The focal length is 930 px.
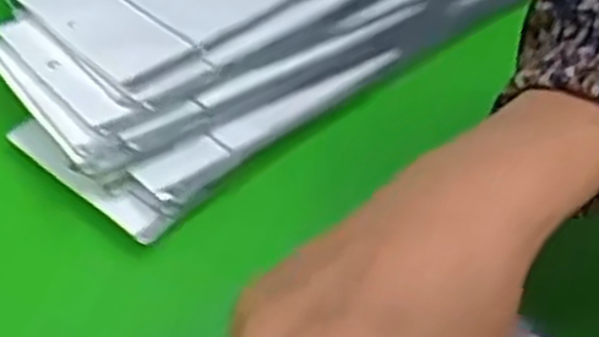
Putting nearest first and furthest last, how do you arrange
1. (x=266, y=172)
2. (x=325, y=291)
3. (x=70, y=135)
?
(x=325, y=291) → (x=70, y=135) → (x=266, y=172)

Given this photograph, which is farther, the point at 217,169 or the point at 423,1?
the point at 423,1

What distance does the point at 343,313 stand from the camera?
0.238 metres

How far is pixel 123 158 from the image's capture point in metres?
0.415

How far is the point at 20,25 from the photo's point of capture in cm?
44.4

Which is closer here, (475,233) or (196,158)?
(475,233)

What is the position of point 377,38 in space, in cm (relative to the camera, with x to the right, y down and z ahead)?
(4.0, -6.7, 48.6)

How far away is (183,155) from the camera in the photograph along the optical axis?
42.8cm

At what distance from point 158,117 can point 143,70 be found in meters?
0.025

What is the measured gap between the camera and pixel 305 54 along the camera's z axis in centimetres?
46.6

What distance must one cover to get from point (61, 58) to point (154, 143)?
0.216 feet

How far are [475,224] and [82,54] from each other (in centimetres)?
24.3

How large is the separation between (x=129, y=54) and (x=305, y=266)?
8.29 inches

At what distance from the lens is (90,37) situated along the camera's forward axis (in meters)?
0.439

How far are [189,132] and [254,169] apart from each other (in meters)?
0.041

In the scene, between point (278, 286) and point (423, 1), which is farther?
point (423, 1)

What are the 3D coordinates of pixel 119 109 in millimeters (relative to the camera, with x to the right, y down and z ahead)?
(-82, -27, 420)

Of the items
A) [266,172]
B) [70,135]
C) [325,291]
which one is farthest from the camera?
[266,172]

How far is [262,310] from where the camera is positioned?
25.2 centimetres

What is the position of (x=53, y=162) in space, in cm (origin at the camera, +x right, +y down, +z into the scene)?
(-11.6, -0.3, 42.9)

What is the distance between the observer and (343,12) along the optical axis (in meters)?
0.484

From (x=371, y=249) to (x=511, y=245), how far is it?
0.135ft

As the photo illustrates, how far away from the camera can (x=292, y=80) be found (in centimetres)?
46.1
